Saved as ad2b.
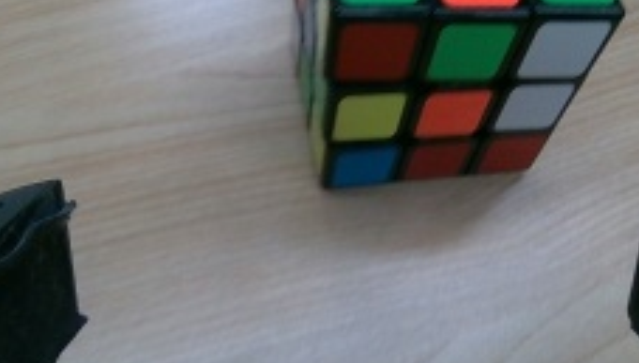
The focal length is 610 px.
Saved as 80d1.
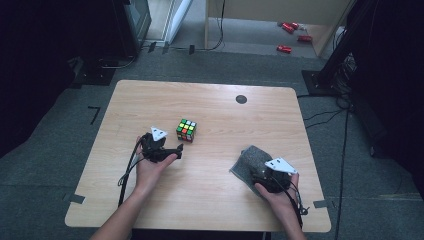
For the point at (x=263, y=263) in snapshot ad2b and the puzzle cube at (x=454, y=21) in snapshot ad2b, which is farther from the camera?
the point at (x=263, y=263) in snapshot ad2b

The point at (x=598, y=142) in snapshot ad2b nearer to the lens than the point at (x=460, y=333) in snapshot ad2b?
no

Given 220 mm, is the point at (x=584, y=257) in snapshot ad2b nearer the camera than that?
yes

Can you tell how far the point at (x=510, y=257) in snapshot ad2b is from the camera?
roughly 151 mm

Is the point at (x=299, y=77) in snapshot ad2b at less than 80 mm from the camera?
no

